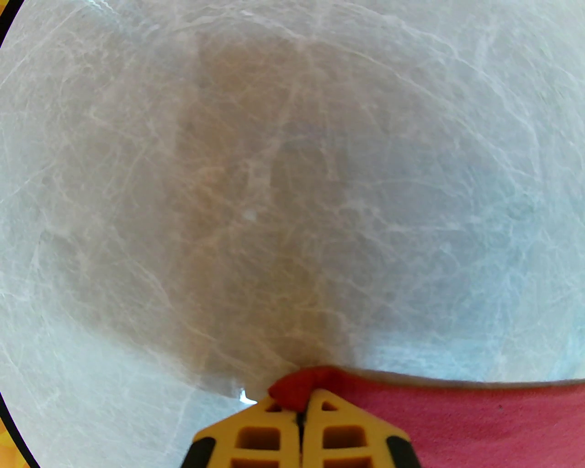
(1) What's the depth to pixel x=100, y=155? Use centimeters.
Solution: 8.2 cm
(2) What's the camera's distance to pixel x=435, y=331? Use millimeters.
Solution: 87 mm
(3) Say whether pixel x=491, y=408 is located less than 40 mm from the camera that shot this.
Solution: no
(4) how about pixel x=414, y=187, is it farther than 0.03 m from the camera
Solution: yes
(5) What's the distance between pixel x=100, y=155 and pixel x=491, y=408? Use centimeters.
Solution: 17.4 cm
